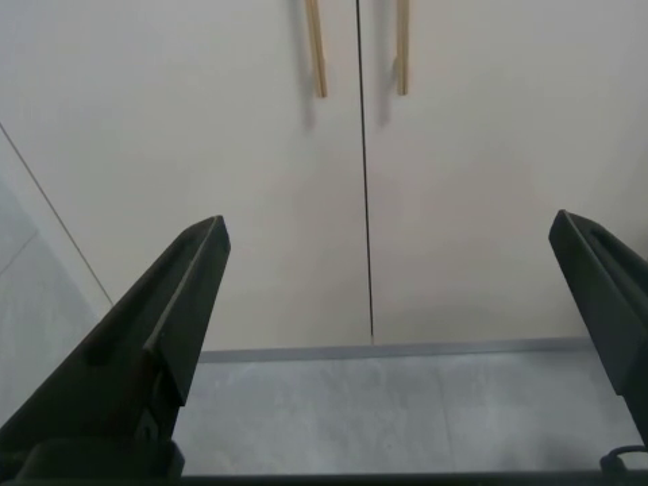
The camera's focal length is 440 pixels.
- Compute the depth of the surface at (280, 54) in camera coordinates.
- Depth: 434 mm.
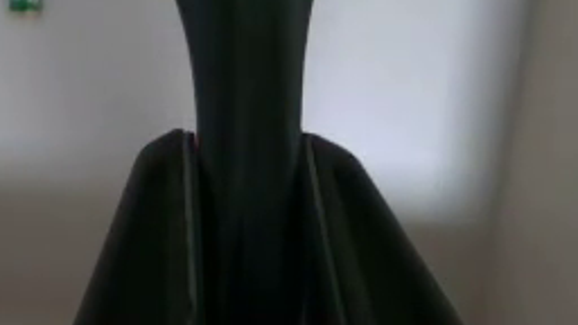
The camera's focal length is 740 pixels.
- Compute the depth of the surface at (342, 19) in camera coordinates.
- Depth: 329 mm.
